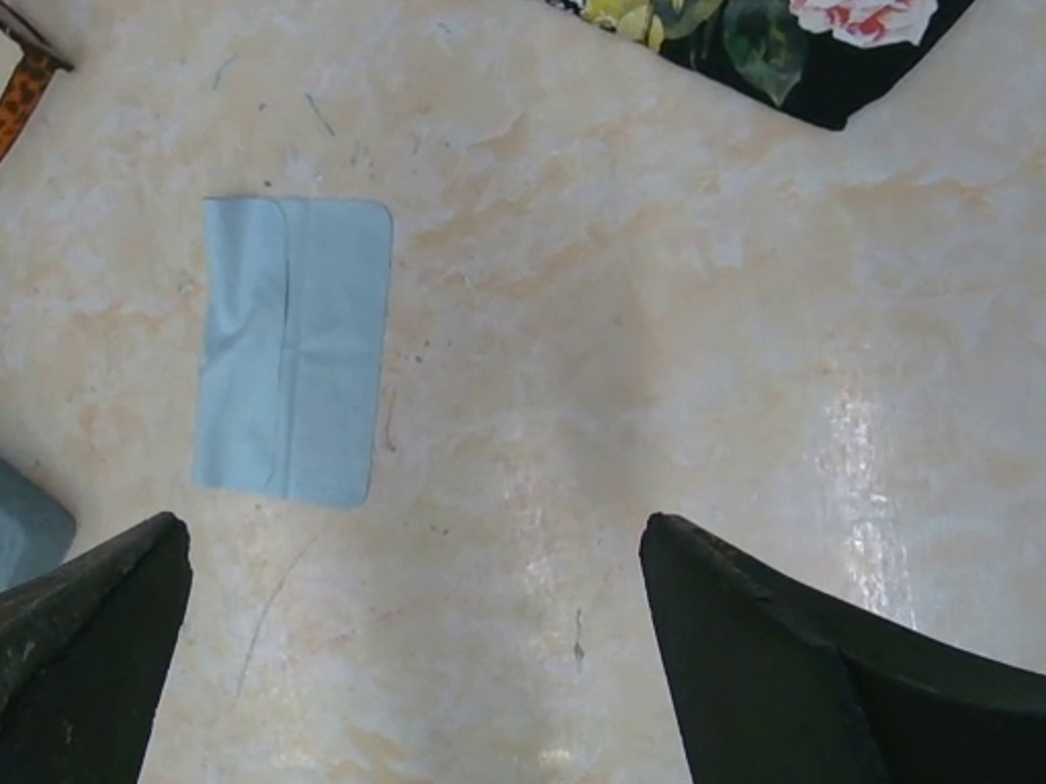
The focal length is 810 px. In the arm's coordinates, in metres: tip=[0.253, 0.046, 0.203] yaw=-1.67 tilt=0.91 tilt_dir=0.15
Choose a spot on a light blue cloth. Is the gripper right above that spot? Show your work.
Light blue cloth: pixel (297, 265)
Where the gripper would land: (565, 469)
Gap right in the picture ≈ -0.122 m
Gap up in the picture ≈ 0.090 m
Picture right, in the arm's axes = (cos(yaw), sin(yaw)) = (cos(-1.67), sin(-1.67)) = (-0.099, -0.995)
Picture up, in the arm's axes = (-sin(yaw), cos(yaw)) = (0.995, -0.099)
Move = gap right * picture right + gap up * picture up = -0.122 * (-0.099, -0.995) + 0.090 * (0.995, -0.099) = (0.102, 0.112) m
New position = tip + move = (0.253, 0.046) + (0.102, 0.112) = (0.355, 0.158) m
Length of the move = sqrt(0.102^2 + 0.112^2) = 0.151 m
Lined up (within 0.02 m)? 0.151 >= 0.02, so no
